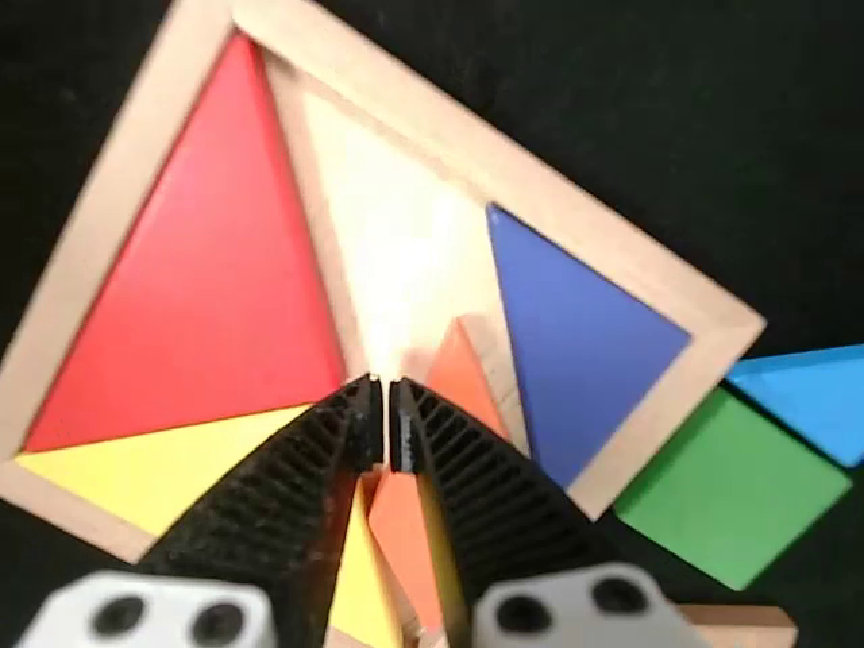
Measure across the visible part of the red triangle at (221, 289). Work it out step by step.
Physical size: about 4.7 cm
Endpoints: (127, 241), (339, 350)
Apparent size = sqrt((339 - 127)^2 + (350 - 241)^2) = 238 px
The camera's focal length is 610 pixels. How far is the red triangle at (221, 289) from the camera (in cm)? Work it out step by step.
Distance = focal length * physical size / apparent size = 610 * 4.7 / 238 = 12.0 cm
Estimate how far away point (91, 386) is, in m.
0.129
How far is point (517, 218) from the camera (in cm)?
12.0
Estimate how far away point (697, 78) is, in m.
0.115
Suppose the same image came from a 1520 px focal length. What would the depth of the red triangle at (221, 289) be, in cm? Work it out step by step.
Distance = focal length * physical size / apparent size = 1520 * 4.7 / 238 = 30.0 cm
